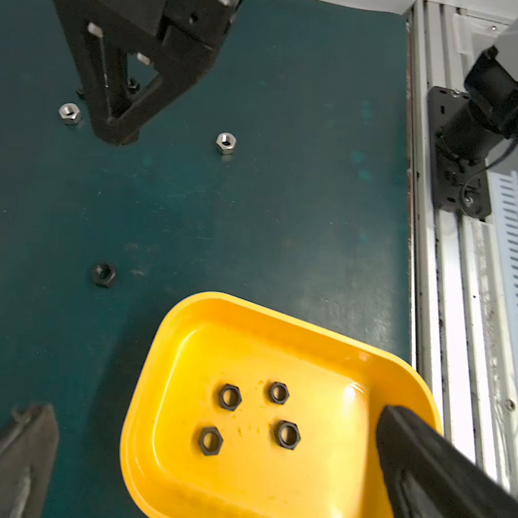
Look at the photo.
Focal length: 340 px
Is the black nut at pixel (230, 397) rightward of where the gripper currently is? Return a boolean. True
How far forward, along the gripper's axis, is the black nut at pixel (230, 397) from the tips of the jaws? About 6.5 in.
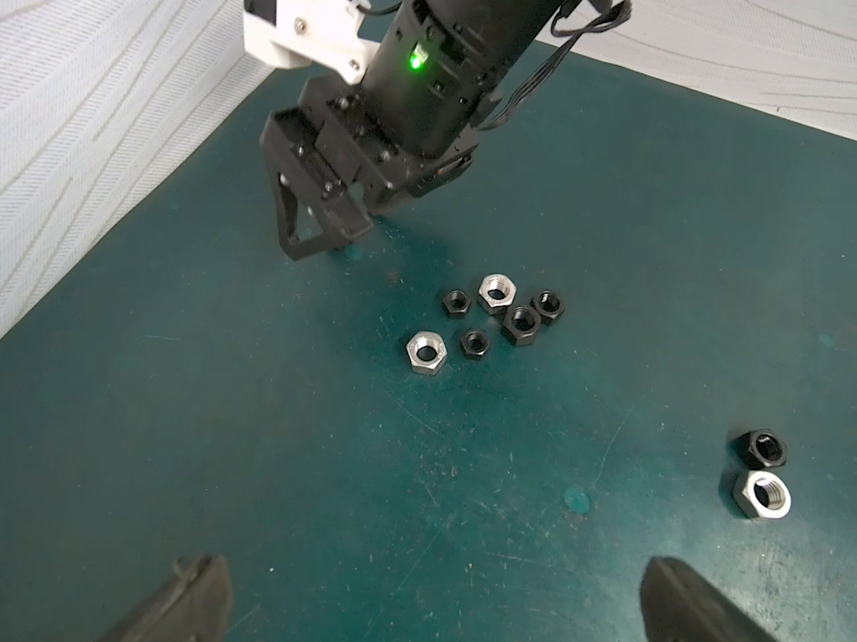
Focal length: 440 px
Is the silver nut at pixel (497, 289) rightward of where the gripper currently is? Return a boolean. True
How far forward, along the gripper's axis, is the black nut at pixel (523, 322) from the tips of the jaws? About 8.2 in.
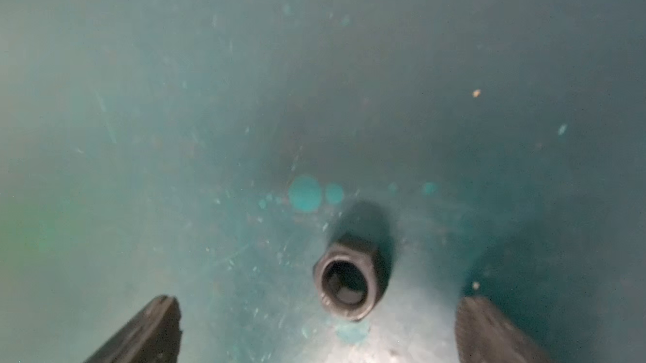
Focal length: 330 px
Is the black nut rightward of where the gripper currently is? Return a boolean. True
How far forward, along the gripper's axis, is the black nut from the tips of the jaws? About 0.7 in.
